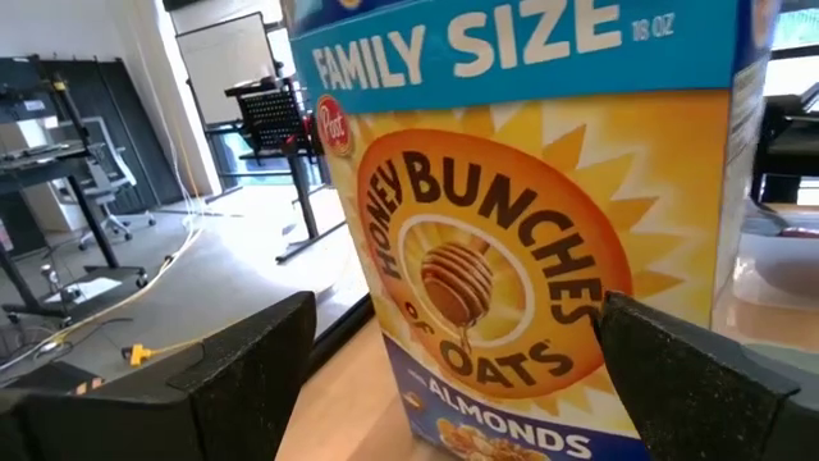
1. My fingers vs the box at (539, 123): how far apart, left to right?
right 1.2 inches
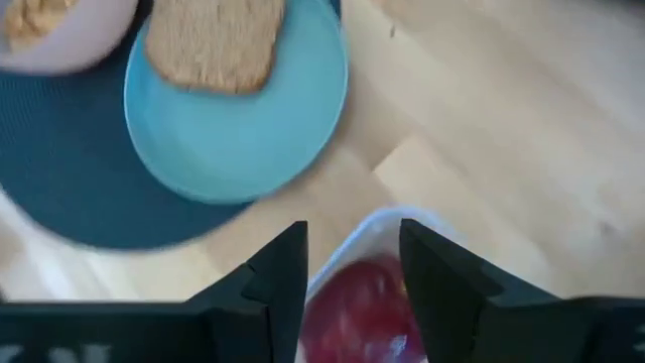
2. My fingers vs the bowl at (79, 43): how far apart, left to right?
left 7.6 inches
